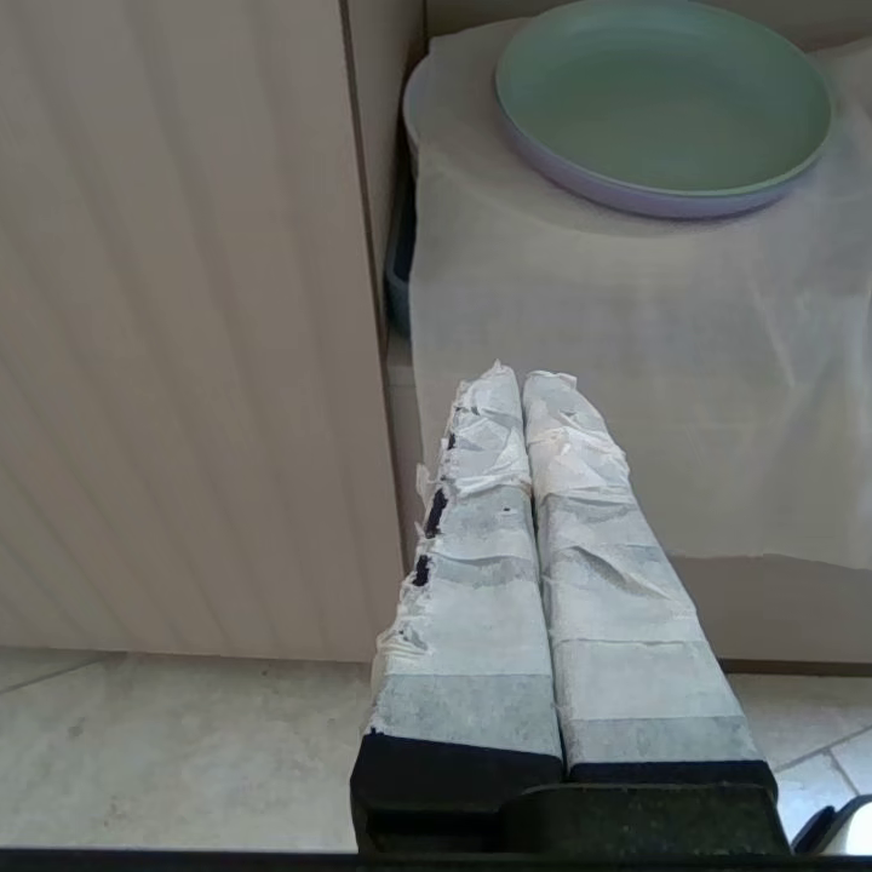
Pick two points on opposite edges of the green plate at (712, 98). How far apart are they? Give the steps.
True span ≈ 20.0 cm
Endpoints: (498, 98), (830, 98)
Span in the image = 830 − 498 = 332 px
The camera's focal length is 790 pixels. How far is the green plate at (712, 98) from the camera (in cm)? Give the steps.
Distance = focal length × true span / span in the image = 790 × 20.0 / 332 = 47.6 cm
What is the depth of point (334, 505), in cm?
51.9
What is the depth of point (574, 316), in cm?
42.1
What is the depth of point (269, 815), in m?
0.694
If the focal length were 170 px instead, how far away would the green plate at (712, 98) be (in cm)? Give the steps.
Distance = focal length × true span / span in the image = 170 × 20.0 / 332 = 10.2 cm
